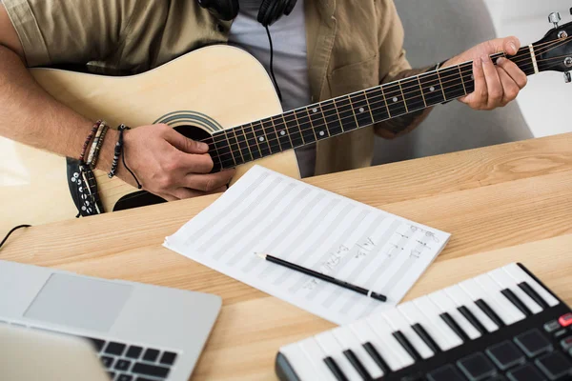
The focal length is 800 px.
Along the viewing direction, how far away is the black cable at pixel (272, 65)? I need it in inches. 51.0 in
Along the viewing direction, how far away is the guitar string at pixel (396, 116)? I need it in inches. 45.6 in
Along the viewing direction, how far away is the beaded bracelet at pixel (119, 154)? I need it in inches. 44.2 in
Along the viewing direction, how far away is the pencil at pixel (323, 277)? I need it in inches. 34.1 in
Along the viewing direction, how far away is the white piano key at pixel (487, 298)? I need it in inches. 32.1 in
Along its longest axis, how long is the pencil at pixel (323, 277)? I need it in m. 0.145 m
